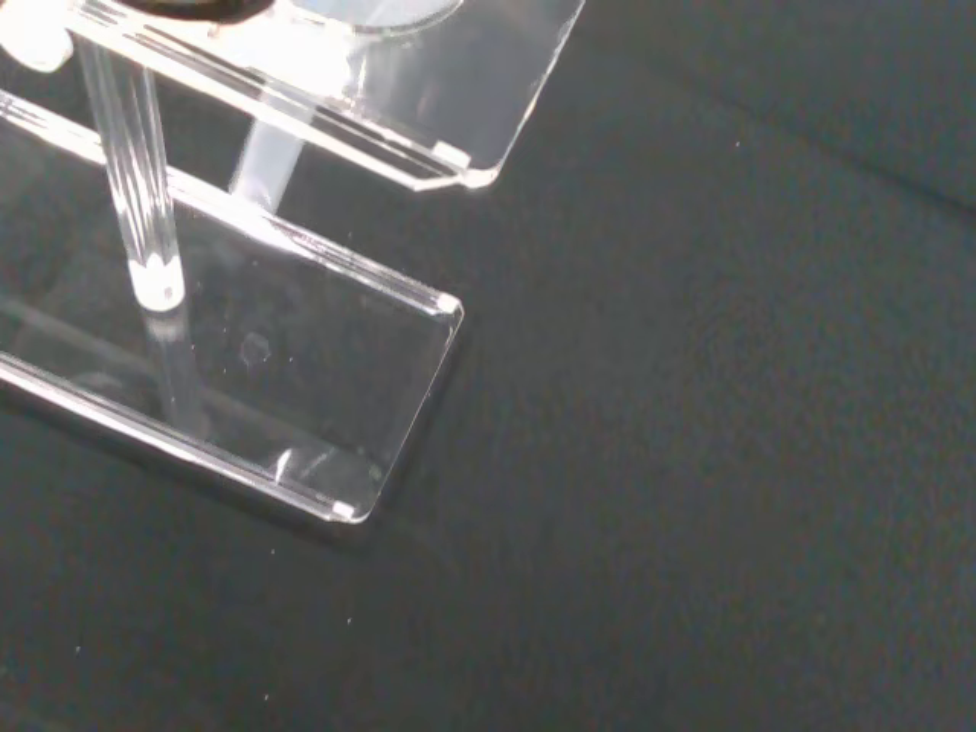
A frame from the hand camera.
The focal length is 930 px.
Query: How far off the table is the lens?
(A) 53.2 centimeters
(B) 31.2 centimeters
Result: B
